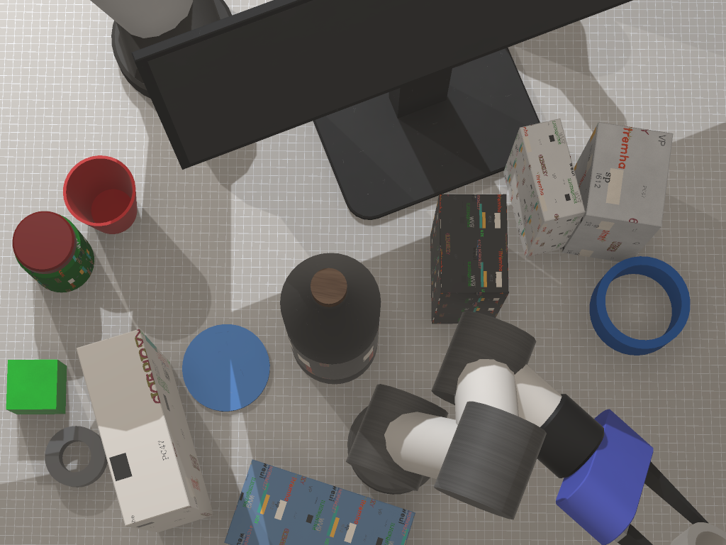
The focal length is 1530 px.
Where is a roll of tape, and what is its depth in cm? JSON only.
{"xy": [59, 449], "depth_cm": 152.2}
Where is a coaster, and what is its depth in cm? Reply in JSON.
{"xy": [225, 367], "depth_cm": 155.3}
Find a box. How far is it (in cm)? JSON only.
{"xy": [468, 256], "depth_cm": 140.0}
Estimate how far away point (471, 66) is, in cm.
160.8
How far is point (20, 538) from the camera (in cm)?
152.4
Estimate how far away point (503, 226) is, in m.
1.406
